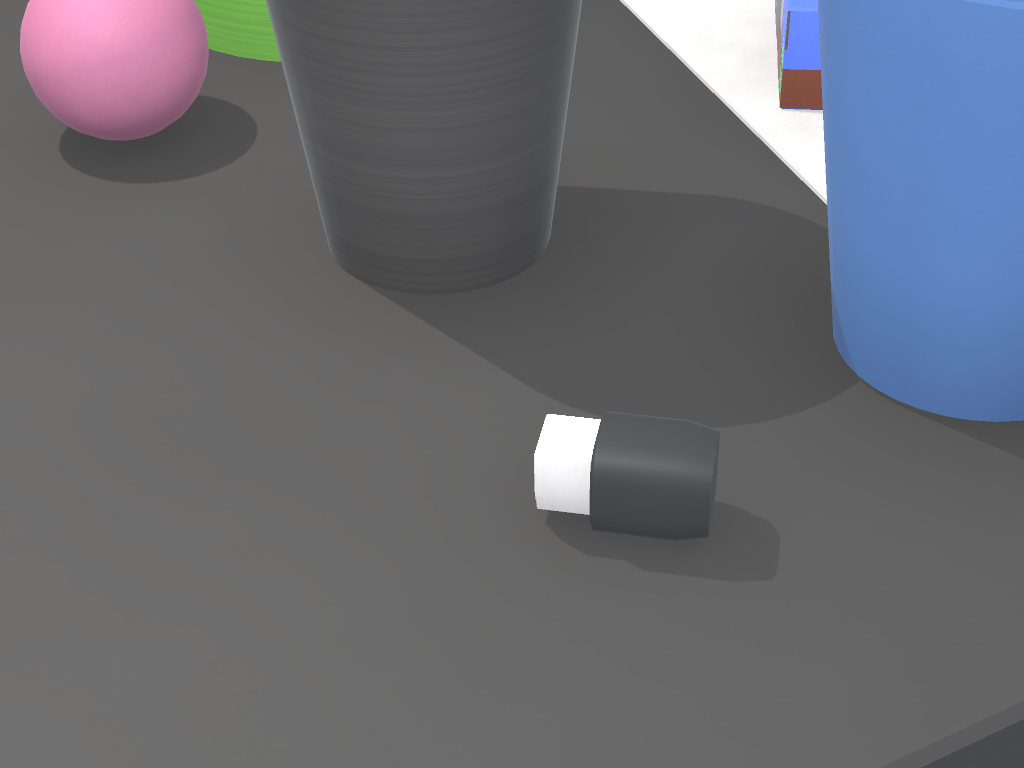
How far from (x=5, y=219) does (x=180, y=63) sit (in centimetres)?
6.1

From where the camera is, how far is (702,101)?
45.2 centimetres

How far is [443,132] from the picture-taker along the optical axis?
34.4 cm

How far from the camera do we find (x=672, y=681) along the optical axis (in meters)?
0.277

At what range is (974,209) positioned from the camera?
295mm

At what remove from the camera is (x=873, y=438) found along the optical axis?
32.9 centimetres

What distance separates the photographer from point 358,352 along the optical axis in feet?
1.173

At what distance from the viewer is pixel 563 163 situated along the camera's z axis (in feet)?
1.395

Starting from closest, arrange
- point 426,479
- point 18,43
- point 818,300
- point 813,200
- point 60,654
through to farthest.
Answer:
1. point 60,654
2. point 426,479
3. point 818,300
4. point 813,200
5. point 18,43

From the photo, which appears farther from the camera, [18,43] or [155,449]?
[18,43]

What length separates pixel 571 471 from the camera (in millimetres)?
300

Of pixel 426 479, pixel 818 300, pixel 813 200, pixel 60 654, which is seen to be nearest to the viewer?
pixel 60 654

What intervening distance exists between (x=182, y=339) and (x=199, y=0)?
158 millimetres

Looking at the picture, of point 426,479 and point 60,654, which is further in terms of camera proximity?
point 426,479

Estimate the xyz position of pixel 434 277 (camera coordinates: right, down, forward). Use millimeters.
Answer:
(-18, -25, 372)

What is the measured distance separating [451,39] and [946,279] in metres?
0.111

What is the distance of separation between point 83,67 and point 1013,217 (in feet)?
0.781

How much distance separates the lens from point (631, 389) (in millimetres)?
344

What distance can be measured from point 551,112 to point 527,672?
13.7cm

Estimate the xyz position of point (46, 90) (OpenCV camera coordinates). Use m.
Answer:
(-0.122, -0.077, 0.417)

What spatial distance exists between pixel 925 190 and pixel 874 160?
12 millimetres

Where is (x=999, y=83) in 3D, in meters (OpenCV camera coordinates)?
(0.084, -0.052, 0.276)

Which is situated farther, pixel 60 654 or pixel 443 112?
pixel 443 112
